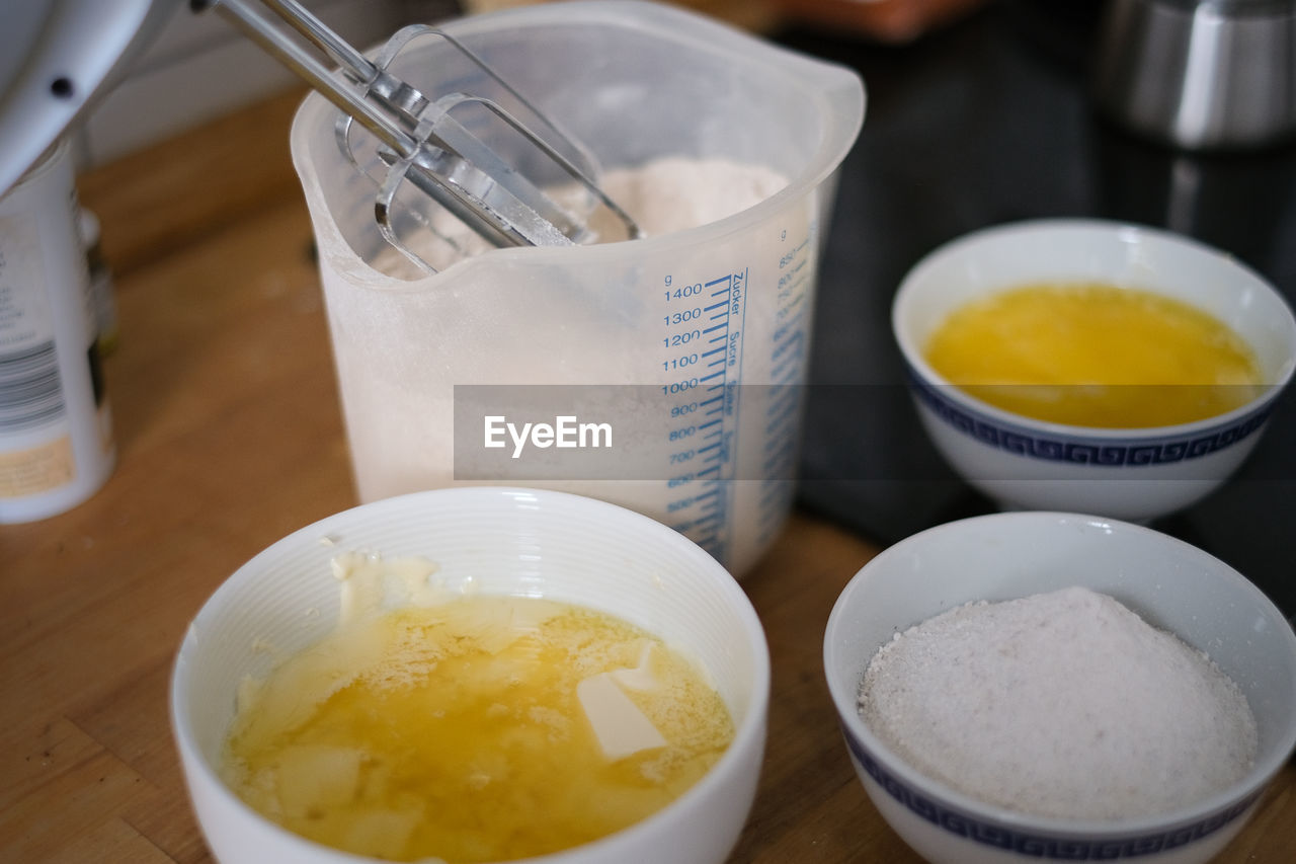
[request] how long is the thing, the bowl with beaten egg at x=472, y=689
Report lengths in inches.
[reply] 6.0 in
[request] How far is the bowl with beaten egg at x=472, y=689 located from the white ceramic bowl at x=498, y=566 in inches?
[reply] 1.6 in
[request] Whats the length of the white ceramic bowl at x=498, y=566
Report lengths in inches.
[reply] 6.0 in
